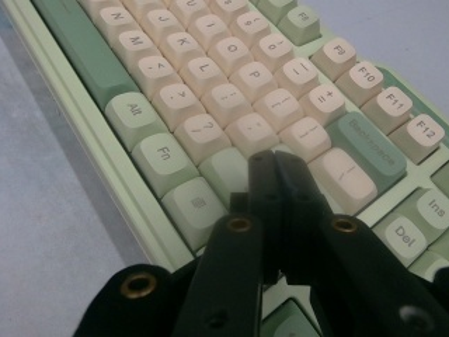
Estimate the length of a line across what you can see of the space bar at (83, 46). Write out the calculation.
True span: about 1.7 cm
Edge pixels: (68, 56), (100, 36)
Span in pixels = sqrt((100 - 68)^2 + (56 - 36)^2) = 38 px
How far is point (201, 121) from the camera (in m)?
0.12
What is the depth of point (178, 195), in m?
0.11
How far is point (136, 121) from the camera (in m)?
0.12
